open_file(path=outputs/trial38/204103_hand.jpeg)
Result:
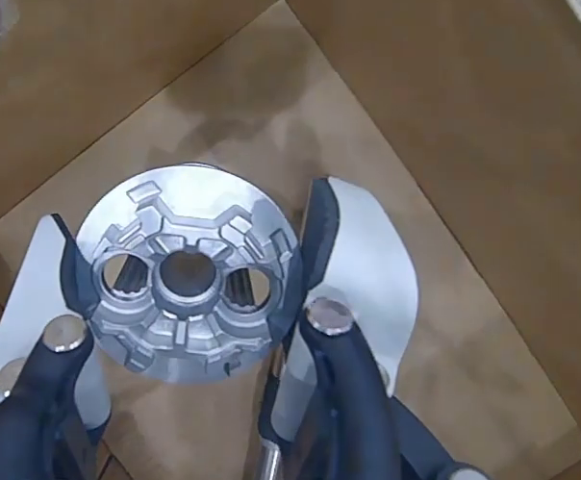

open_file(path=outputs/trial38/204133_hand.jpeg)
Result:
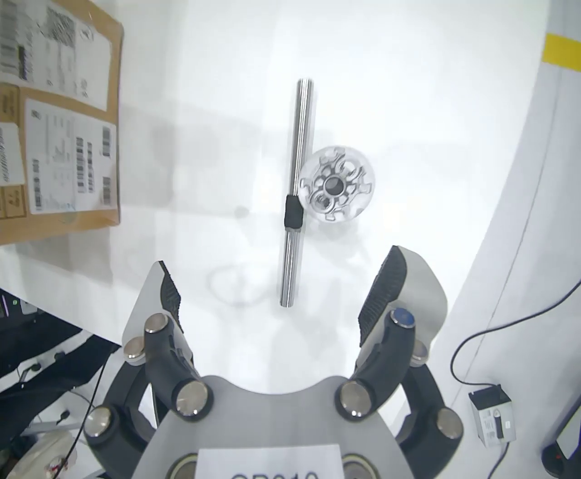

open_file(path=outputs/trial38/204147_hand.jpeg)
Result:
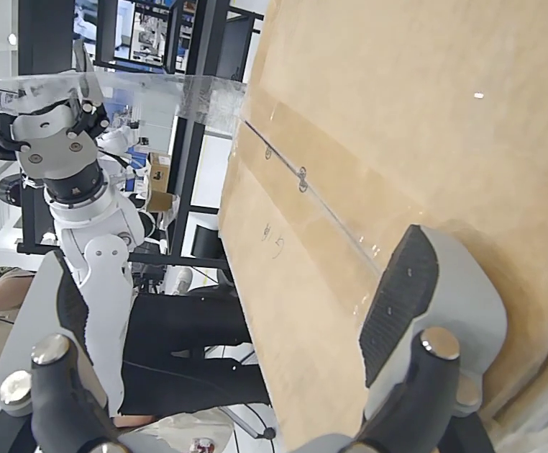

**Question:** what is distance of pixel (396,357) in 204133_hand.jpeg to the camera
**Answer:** Around 68 millimetres.

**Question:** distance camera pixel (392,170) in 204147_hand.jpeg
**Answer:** Around 128 millimetres.

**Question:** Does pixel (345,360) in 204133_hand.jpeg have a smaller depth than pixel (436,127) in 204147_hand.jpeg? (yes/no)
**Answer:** No.

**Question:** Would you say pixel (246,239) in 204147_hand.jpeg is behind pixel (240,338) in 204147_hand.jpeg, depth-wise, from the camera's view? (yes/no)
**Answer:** No.

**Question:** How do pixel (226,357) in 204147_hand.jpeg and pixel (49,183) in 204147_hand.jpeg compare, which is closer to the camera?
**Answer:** Pixel (49,183) in 204147_hand.jpeg.

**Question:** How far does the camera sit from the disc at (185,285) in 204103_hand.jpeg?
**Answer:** Around 115 millimetres.

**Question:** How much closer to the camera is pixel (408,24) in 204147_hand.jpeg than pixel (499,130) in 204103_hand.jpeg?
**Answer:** 25 millimetres.

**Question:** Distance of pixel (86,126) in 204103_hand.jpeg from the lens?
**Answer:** Around 198 millimetres.

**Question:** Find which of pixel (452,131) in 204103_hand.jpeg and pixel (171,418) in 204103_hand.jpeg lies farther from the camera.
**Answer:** Pixel (171,418) in 204103_hand.jpeg.

